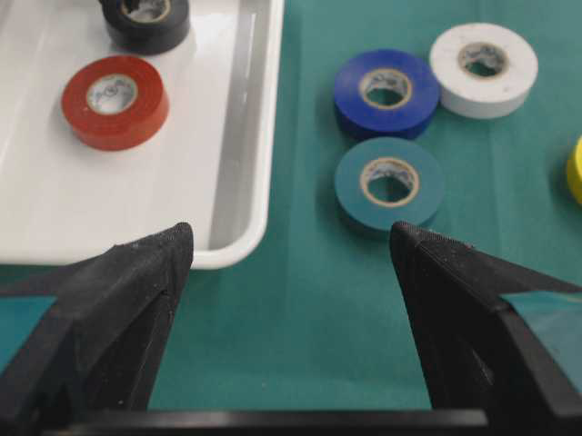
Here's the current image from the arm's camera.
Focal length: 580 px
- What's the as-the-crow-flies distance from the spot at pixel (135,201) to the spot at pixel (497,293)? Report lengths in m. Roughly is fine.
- 0.32 m
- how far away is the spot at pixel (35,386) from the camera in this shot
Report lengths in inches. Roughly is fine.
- 3 in
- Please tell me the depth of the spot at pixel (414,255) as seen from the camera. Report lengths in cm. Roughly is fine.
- 14 cm
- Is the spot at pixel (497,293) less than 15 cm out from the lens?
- yes
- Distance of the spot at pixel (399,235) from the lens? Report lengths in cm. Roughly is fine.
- 15 cm
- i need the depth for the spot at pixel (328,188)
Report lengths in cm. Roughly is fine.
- 39 cm
